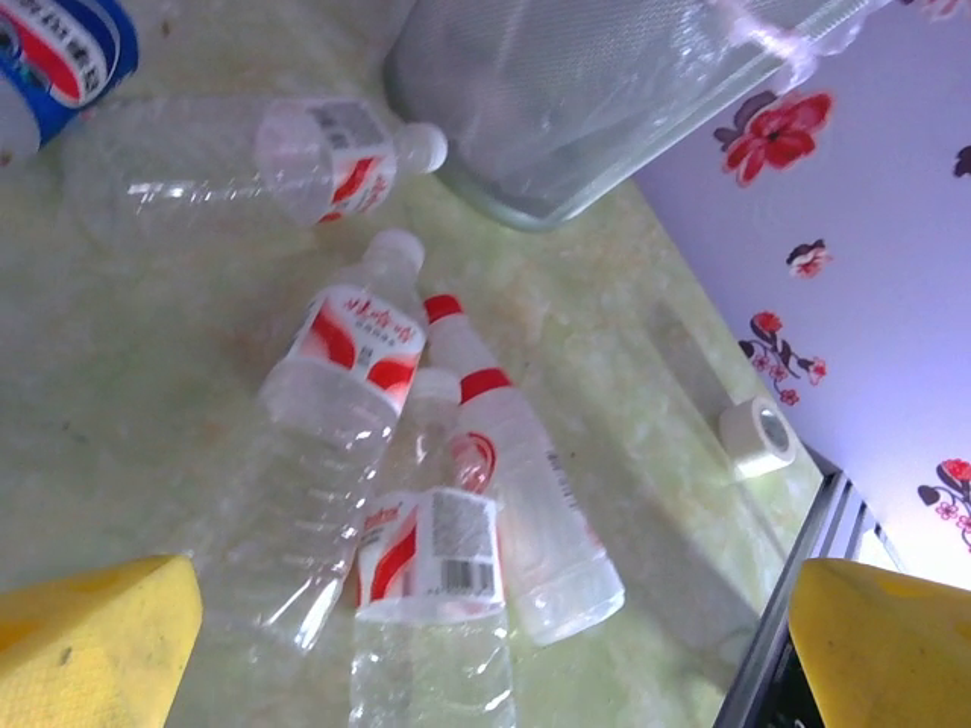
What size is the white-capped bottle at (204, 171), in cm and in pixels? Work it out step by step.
Actual size: about 22.4 cm
Opposite edges: (65, 181), (445, 156)
Size in the image = sqrt((445 - 65)^2 + (181 - 156)^2) = 381 px
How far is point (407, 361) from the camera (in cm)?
28.7
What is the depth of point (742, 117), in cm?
64.5
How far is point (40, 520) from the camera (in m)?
0.223
